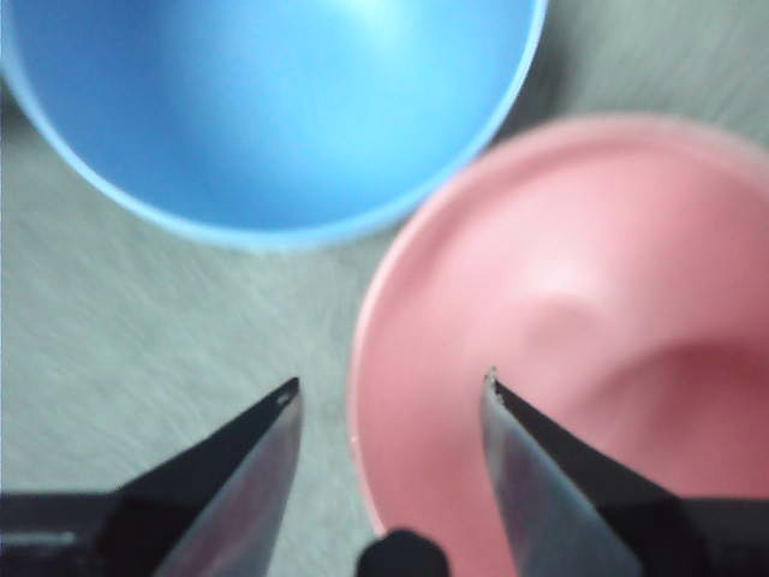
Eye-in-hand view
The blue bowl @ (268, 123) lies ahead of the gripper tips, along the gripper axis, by 4 inches.
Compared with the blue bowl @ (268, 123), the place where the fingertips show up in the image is lower.
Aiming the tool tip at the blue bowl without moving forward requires 2 inches to the left and 2 inches up.
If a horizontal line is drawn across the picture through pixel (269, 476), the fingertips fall above it.
